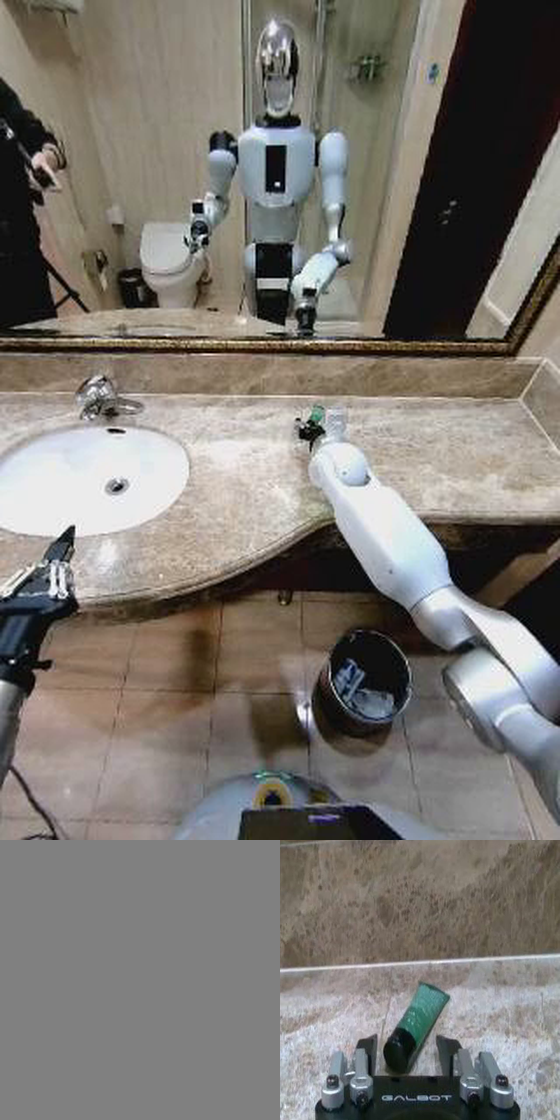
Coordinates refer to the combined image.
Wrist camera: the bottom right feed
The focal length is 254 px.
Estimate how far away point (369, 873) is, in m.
0.292
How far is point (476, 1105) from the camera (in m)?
0.121
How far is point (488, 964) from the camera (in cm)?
31.1
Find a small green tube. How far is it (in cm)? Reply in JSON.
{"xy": [415, 1021], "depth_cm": 22.7}
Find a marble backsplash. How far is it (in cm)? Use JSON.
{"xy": [393, 899], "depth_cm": 30.0}
